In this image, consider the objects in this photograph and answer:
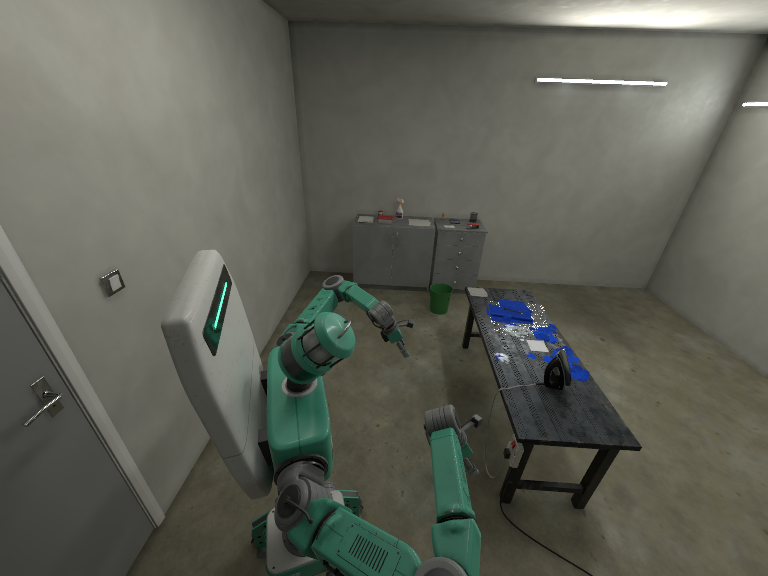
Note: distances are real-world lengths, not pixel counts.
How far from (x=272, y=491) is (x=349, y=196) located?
2.96 metres

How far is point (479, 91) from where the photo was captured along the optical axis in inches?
124.78

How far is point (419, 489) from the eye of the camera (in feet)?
5.96

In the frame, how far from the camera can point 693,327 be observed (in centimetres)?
335.1

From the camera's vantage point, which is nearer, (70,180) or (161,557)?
(70,180)

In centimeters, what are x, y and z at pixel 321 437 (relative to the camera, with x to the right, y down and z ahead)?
(-15.3, 36.5, 77.8)

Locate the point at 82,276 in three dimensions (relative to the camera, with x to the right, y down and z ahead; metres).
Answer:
(-1.096, -0.042, 1.157)

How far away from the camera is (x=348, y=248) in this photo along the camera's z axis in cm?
405.5

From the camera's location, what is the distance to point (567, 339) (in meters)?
3.10

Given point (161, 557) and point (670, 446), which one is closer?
point (161, 557)

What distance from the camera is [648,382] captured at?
262.1cm

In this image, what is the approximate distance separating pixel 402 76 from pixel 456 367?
283.3cm

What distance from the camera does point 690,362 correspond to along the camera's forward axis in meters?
2.86

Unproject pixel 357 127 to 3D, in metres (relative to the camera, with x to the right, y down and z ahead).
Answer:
(-0.282, -1.707, 3.384)

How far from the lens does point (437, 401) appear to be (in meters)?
2.38

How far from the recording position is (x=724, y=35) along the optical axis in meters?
2.86

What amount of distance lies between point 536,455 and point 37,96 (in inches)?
111.22

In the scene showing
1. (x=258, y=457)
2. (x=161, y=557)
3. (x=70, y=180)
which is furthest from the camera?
(x=161, y=557)

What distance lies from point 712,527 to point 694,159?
3.46 m

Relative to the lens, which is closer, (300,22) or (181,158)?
(181,158)

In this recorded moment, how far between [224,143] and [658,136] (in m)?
4.08

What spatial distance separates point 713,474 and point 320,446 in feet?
8.47

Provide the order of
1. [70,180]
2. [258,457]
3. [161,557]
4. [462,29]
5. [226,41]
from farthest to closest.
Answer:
[462,29] → [226,41] → [161,557] → [70,180] → [258,457]
